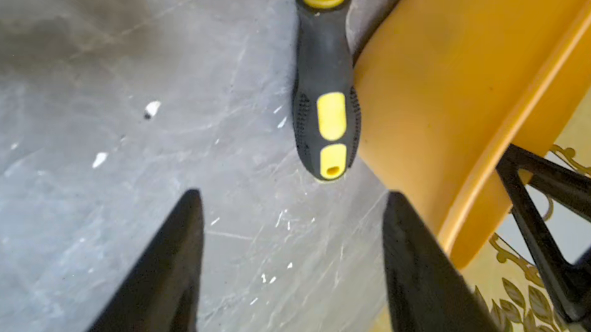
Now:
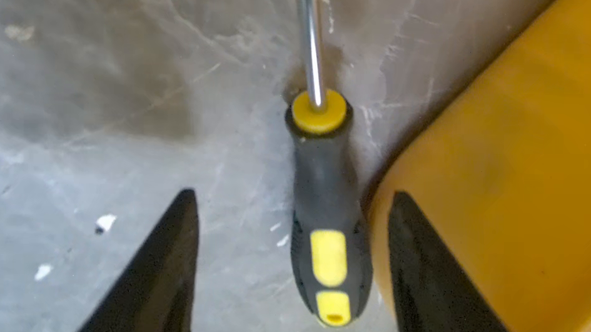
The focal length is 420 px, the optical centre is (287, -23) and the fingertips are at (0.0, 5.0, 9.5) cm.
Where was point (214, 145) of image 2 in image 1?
[239, 32]
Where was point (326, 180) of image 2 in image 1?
[333, 48]
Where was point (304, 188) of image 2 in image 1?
[314, 60]
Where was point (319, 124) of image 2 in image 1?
[328, 0]
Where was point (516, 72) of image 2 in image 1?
out of view
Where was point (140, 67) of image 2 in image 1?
out of view
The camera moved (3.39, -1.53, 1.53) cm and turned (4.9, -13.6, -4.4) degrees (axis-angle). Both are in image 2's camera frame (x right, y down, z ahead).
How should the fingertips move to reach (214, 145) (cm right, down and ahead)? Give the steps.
In image 1: (239, 32)
Lens distortion: small
Corrected for the turn = (239, 32) rotated by (-4.9, 13.6, 4.4) degrees = (334, 69)
Parallax in x = 334 - 214 = 120 px
Pixels from centre = 334 - 287 = 47 px
Depth = (focal length × move right - pixels from centre × move ahead) / parallax = (420 × 3.39 - 47 × 1.53) / 120 = (1423.8 - 71.91) / 120 = 1351.89 / 120 = 11.3 cm
Right of the camera ≈ -1.9 cm
Down from the camera ≈ 4.2 cm
From the fingertips = (right, down, depth) - fingertips = (-1.9, 4.2, 11.3) - (0.0, 5.0, 9.5) = (-1.9, -0.8, 1.8) cm
Would the fingertips close on that exact spot? no
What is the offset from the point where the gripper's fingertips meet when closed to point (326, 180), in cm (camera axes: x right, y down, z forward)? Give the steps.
In image 1: (333, 48)
Lens distortion: small
Corrected for the turn = (333, 48) rotated by (-4.9, 13.6, 4.4) degrees = (433, 98)
Parallax in x = 433 - 326 = 107 px
Pixels from centre = 433 - 287 = 146 px
Depth = (focal length × move right - pixels from centre × move ahead) / parallax = (420 × 3.39 - 146 × 1.53) / 107 = (1423.8 - 223.38) / 107 = 1200.42 / 107 = 11.2 cm
Right of the camera ≈ 1.0 cm
Down from the camera ≈ 5.1 cm
From the fingertips = (right, down, depth) - fingertips = (1.0, 5.1, 11.2) - (0.0, 5.0, 9.5) = (1.0, 0.1, 1.7) cm
Would the fingertips close on that exact spot? maybe
